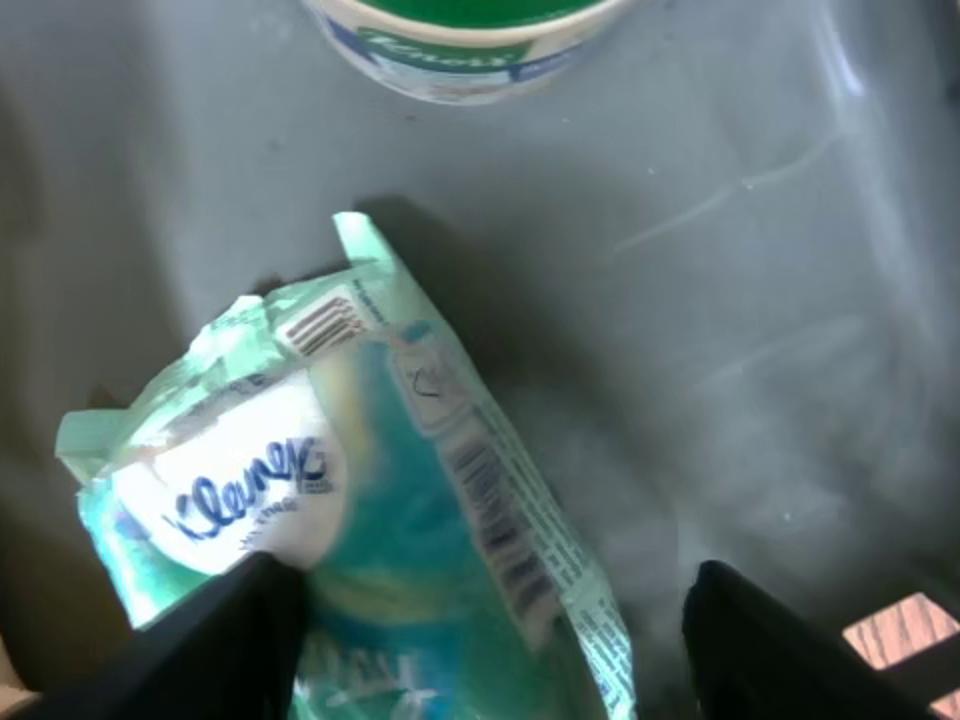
Input: What lateral offset separates the white barcode label at (329,323) from the gripper's fingertips?
A. 26 mm to the right B. 26 mm to the left
Output: B. 26 mm to the left
